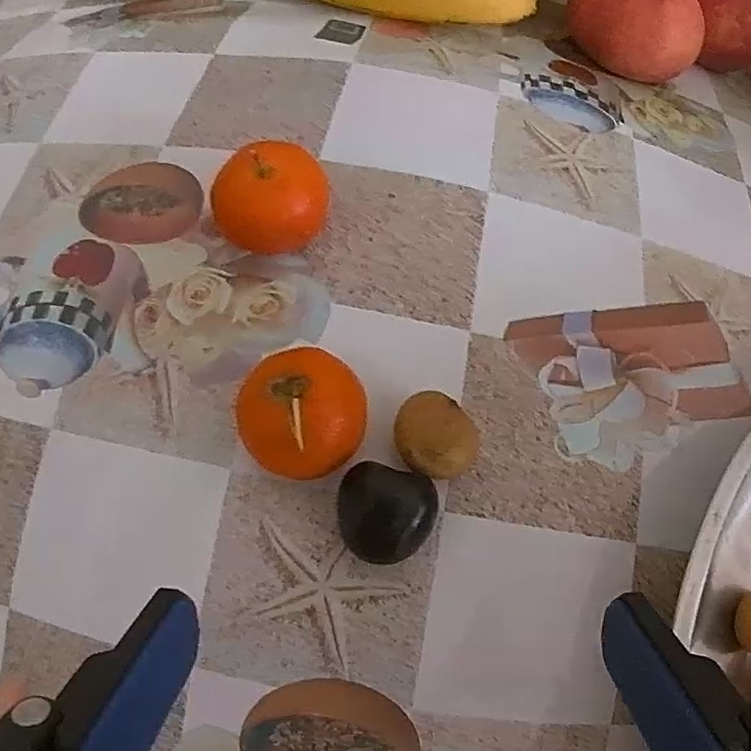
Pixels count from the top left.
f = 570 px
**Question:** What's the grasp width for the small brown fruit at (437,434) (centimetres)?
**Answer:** 2.5 cm.

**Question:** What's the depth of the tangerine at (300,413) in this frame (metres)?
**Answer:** 0.140 m.

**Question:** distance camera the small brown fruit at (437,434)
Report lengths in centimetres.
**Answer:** 15.4 cm.

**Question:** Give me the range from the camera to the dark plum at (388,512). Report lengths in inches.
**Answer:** 5.8 in.

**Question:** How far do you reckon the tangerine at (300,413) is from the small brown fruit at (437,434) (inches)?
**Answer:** 1.5 in.

